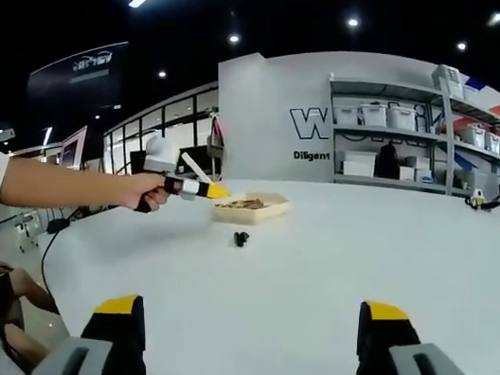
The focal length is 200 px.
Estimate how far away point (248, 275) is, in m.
0.251
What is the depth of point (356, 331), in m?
0.137
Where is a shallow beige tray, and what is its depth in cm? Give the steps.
Pixel: (238, 214)
Edge pixels: (213, 208), (288, 208)
Size in pixels = 288 − 213 = 75 px
Physical size ≈ 17.8 cm
Depth = focal length × physical size ÷ size in pixels = 200 × 17.8 ÷ 75 = 47.5 cm
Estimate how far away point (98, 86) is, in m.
0.549
